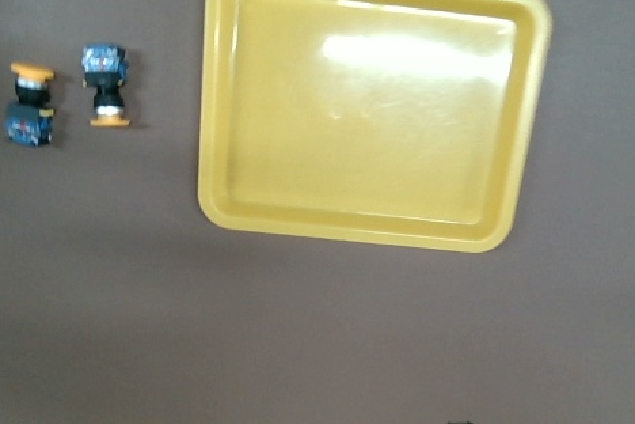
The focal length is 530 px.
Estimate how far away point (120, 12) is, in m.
0.530
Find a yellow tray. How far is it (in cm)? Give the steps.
Location: (368, 99)
Edge pixels: (202, 89), (530, 121)
Span in the image = √((530 - 202)² + (121 - 89)²) = 330 px
Physical span ≈ 33.3 cm
Distance from the camera = focal length × physical span / span in the image = 530 × 33.3 / 330 = 53.5 cm
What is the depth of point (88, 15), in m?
0.531
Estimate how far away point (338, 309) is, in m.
0.610
